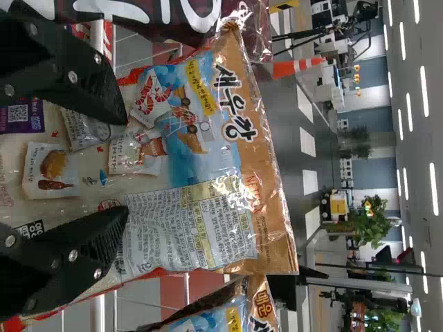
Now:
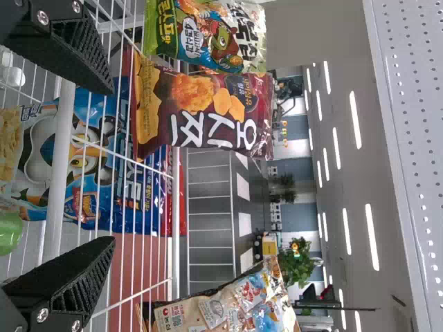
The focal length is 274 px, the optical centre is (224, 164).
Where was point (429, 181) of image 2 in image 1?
out of view
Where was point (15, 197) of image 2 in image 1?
out of view
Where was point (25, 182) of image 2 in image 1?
out of view
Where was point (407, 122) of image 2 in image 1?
out of view
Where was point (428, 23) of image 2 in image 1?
out of view
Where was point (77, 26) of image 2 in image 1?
on the gripper
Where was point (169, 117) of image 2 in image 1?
out of view
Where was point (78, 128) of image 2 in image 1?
out of view
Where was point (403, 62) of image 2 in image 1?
out of view
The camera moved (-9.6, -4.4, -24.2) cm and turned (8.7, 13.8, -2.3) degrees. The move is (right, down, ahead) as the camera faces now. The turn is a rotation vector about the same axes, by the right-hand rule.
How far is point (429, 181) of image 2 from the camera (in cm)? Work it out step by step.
Same point in image 1: out of view, so can't triangulate
Estimated depth ≈ 36.1 cm
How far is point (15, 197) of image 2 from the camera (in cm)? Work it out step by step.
Same point in image 1: out of view, so can't triangulate
Estimated depth ≈ 41.9 cm
